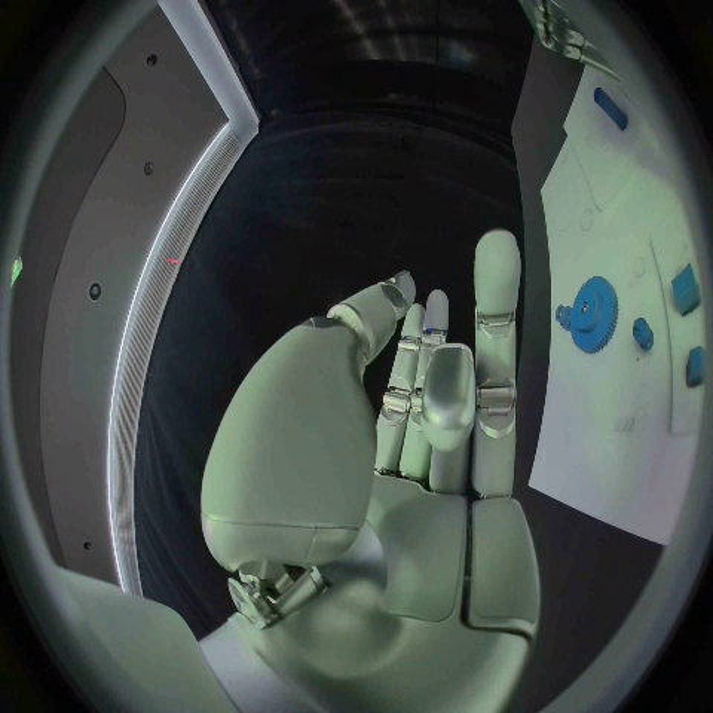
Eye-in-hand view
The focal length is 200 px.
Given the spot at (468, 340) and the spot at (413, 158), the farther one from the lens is the spot at (413, 158).
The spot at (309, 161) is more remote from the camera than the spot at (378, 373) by 29.0 cm.
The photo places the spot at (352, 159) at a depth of 79.0 cm.
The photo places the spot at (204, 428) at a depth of 71.2 cm.
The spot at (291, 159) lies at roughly 90.8 cm from the camera.
